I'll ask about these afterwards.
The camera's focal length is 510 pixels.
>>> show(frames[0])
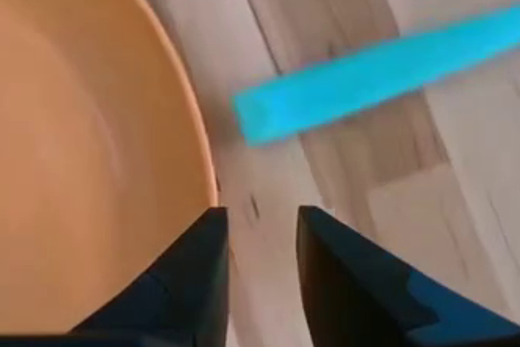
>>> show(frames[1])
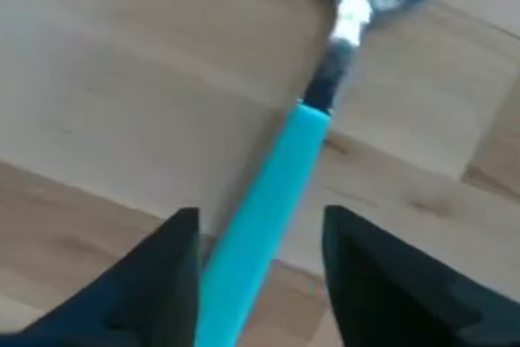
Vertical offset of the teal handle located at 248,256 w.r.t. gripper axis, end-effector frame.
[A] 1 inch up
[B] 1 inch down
B
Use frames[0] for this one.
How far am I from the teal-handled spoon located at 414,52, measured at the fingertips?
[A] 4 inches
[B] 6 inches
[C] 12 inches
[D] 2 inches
A
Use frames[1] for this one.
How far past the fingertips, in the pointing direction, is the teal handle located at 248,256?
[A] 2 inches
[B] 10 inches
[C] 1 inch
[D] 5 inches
C
